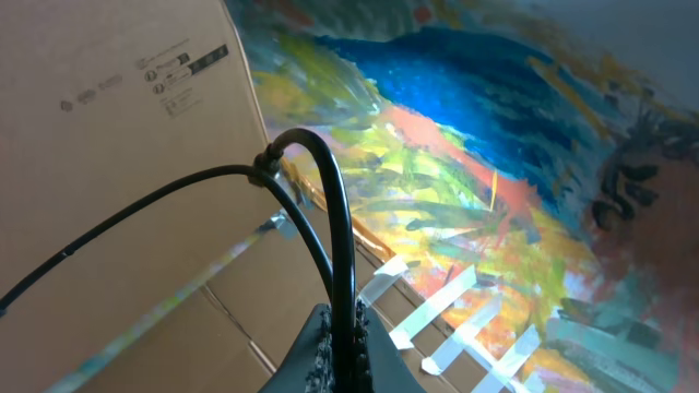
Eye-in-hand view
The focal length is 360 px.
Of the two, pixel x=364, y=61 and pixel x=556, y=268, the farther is pixel x=364, y=61.
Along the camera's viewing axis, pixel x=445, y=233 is 1.089 metres out.
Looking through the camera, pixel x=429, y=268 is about 1.040 metres away.
